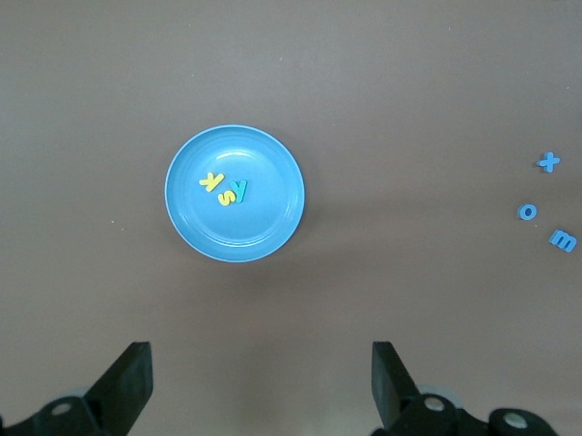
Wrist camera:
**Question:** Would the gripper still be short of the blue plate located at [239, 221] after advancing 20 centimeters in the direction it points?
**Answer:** Yes

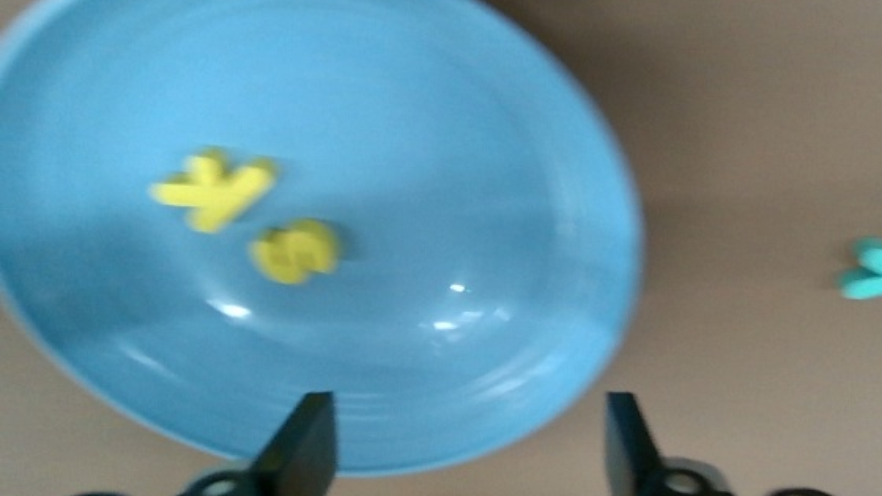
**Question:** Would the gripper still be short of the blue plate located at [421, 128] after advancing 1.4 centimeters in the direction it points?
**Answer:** Yes

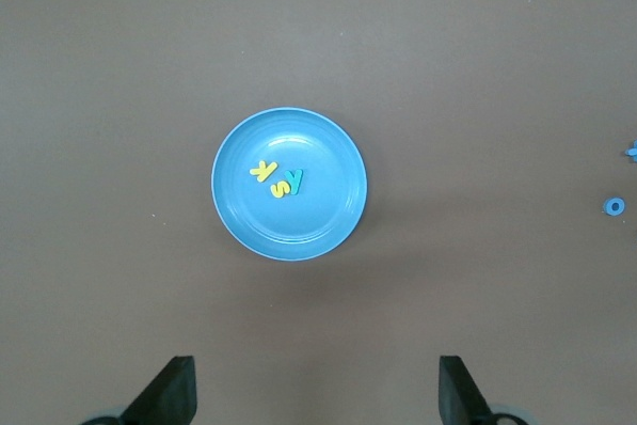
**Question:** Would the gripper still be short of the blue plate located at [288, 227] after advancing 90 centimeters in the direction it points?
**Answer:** No

